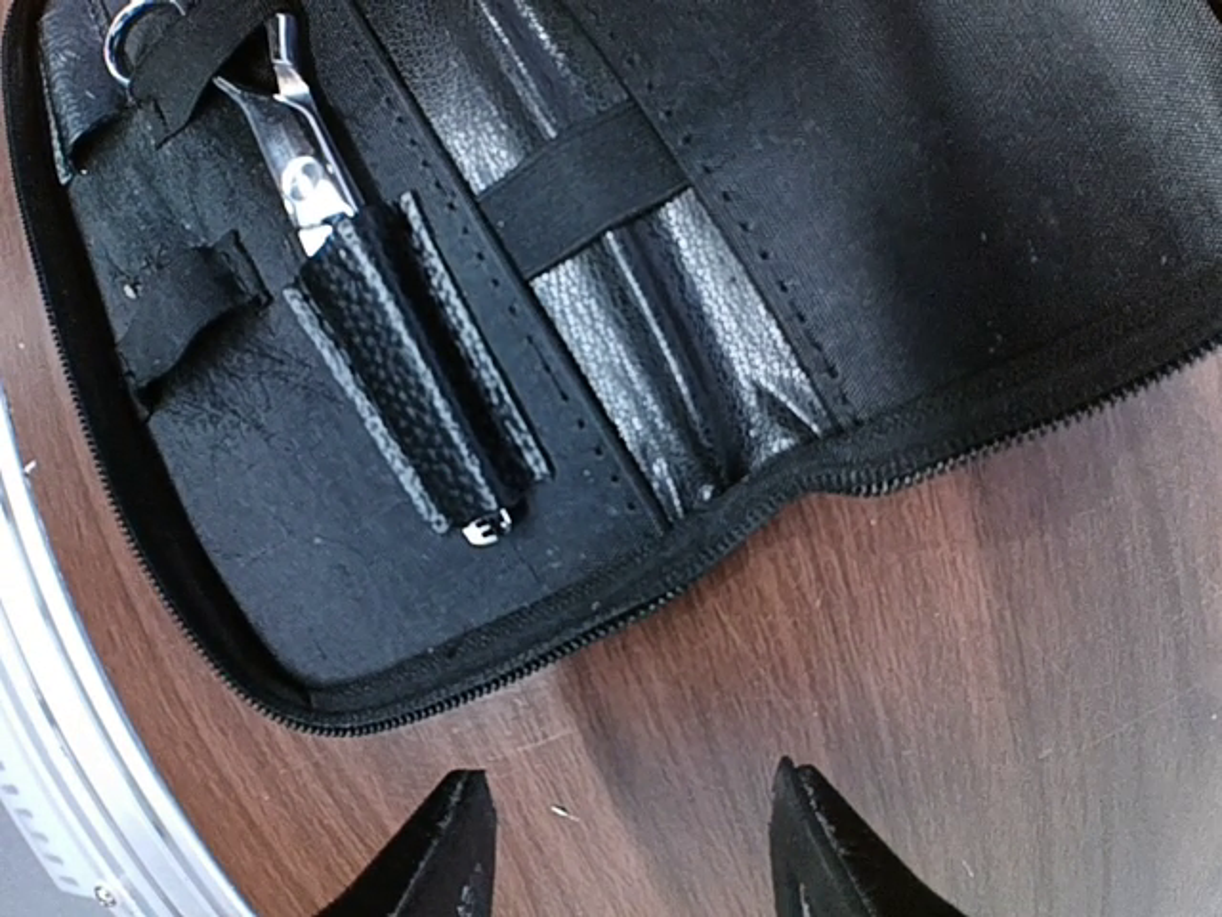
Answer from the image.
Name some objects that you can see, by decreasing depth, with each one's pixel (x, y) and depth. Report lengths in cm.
silver scissors: [312, 178]; 9.9 cm
black zippered case: [615, 287]; 9.9 cm

